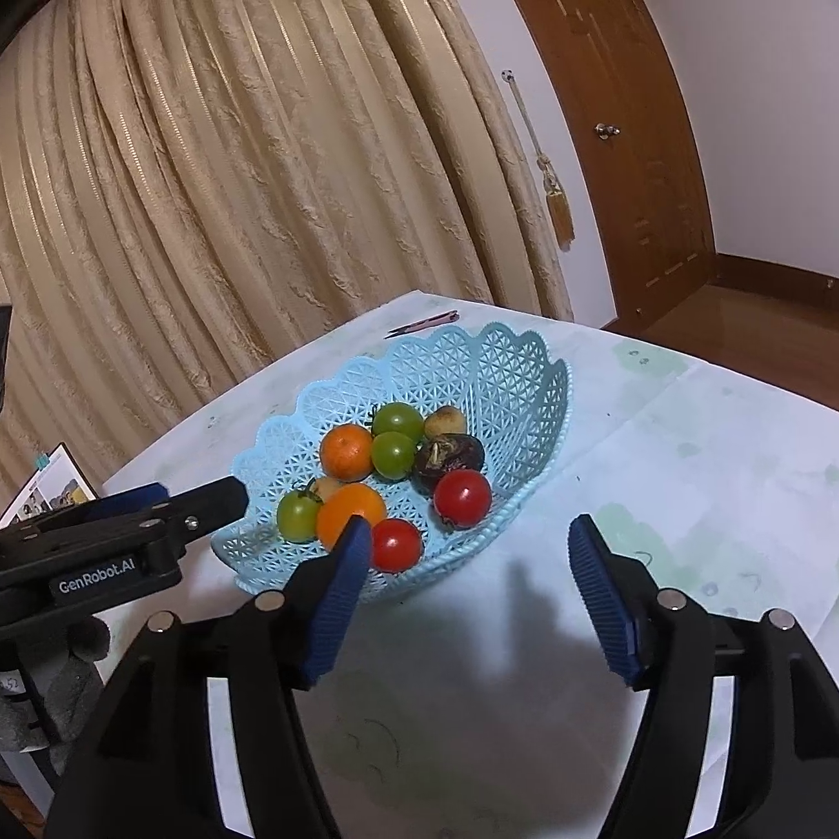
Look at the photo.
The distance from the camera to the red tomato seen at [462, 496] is 0.186 m.
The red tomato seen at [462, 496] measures 0.028 m across.
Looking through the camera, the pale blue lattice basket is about 0.253 m away.
